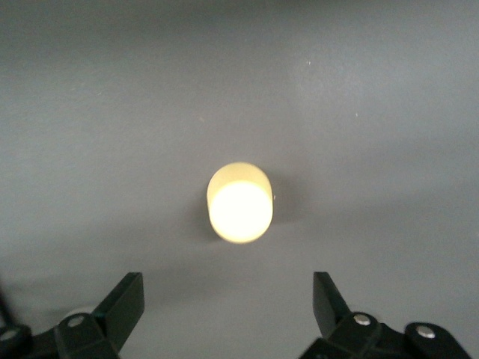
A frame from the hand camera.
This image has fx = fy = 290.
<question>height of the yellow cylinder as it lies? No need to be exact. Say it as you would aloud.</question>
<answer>Eighty-three millimetres</answer>
